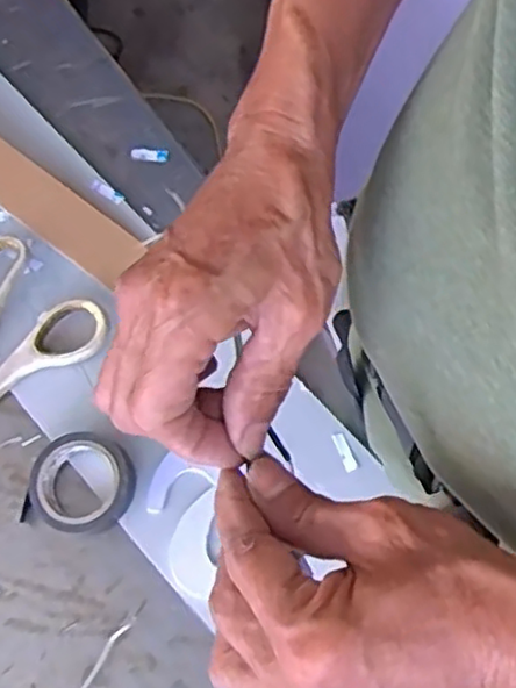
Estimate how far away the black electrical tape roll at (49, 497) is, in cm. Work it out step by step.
Edges: (28, 483), (135, 483)
Physical size ≈ 6.3 cm
Size in pixels = 135 - 28 = 107 px
Focal length ≈ 770 px
Distance = focal length × physical size / size in pixels = 770 × 6.3 / 107 = 45.3 cm
